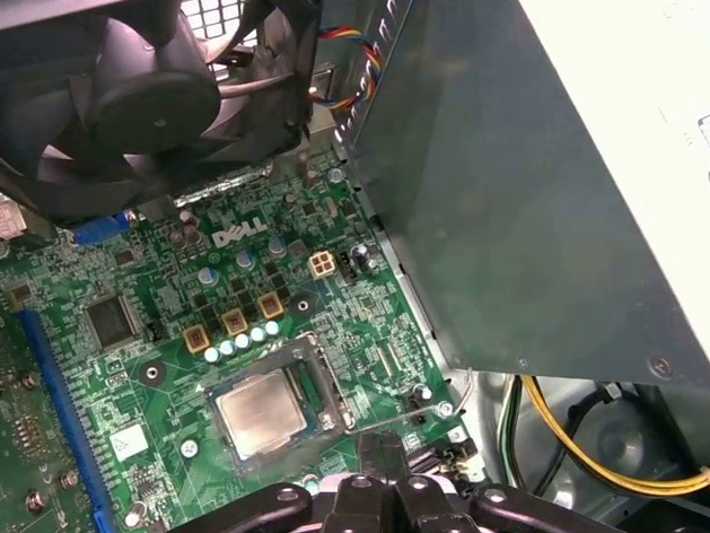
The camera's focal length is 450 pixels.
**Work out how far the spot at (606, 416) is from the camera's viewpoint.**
about 25.0 centimeters

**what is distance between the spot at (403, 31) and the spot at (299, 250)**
about 10.9 centimeters

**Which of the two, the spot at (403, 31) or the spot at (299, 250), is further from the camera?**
the spot at (299, 250)

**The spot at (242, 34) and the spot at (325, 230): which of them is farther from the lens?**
the spot at (325, 230)

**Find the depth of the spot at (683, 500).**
about 22.7 centimeters

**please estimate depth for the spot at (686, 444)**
about 23.9 centimeters

